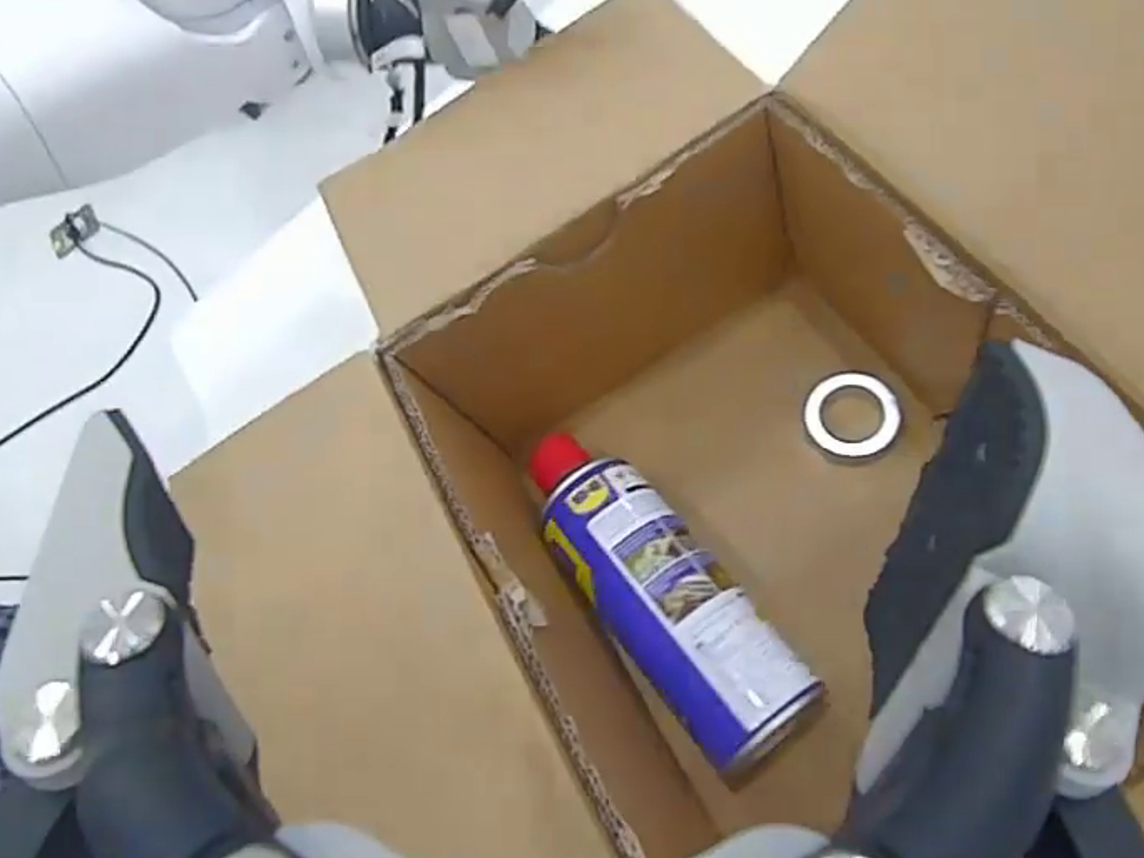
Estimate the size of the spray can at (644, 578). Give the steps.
Physical size ≈ 20.2 cm
Edges: (537, 450), (780, 741)
Size in pixels = √((780 - 537)² + (741 - 450)²) = 379 px
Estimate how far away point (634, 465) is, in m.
0.48
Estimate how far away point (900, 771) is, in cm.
6.9
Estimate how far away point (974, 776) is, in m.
0.06
